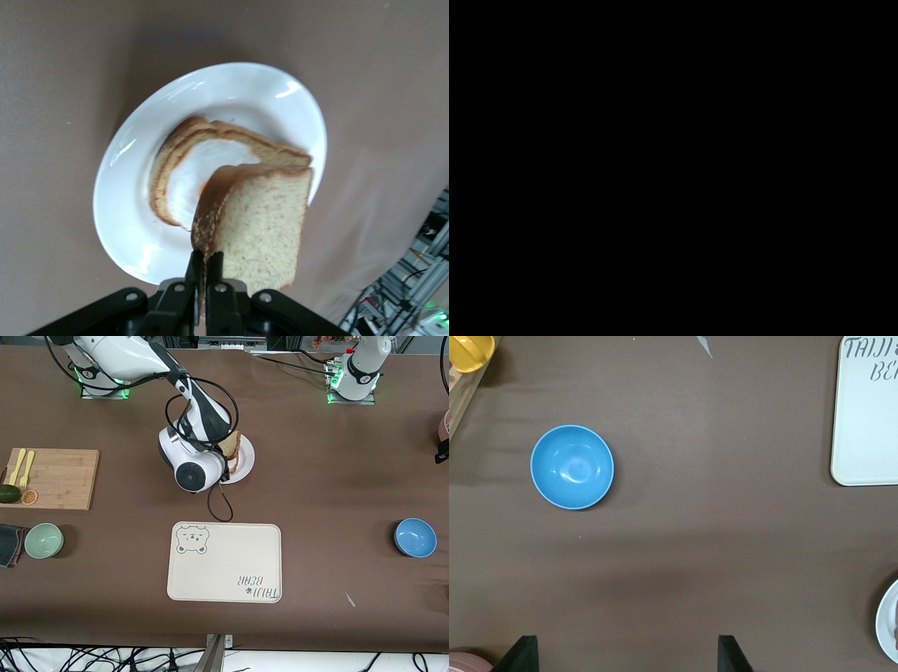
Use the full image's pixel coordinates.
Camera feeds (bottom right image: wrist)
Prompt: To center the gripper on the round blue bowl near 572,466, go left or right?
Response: left

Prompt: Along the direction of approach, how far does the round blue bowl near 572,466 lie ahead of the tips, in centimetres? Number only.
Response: 38.4

